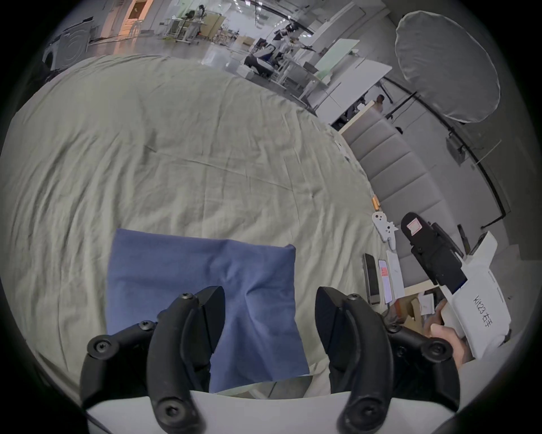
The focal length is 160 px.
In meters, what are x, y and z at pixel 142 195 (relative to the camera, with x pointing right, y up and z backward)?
(-0.187, 0.033, -0.185)

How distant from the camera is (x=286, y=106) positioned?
27.84 inches

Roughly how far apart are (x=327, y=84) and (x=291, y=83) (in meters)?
1.746

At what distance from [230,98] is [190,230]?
1.638 feet

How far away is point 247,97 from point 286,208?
517mm

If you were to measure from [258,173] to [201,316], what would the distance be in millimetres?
309

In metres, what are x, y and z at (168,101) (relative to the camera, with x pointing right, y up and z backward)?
(-0.268, 0.303, -0.290)

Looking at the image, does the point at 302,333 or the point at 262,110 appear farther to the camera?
the point at 262,110

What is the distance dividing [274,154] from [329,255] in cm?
29.3

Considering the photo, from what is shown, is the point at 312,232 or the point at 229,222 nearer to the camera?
the point at 229,222

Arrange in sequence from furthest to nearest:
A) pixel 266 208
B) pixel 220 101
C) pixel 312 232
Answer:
pixel 220 101 > pixel 312 232 > pixel 266 208

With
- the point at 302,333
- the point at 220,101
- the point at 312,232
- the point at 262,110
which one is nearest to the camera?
the point at 302,333

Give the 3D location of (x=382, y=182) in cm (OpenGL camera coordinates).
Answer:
(62.9, 20.1, -75.8)

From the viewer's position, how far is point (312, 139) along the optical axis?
634mm

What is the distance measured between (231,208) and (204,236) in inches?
2.78

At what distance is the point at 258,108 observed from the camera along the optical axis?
0.514 metres

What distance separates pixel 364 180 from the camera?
79.8cm

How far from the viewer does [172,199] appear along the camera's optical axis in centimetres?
21.1

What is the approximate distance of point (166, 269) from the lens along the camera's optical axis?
166 millimetres

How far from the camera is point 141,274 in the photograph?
14.4 cm

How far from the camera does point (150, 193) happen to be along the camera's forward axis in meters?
0.193

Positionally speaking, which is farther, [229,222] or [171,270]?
[229,222]

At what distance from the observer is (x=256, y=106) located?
51.4cm
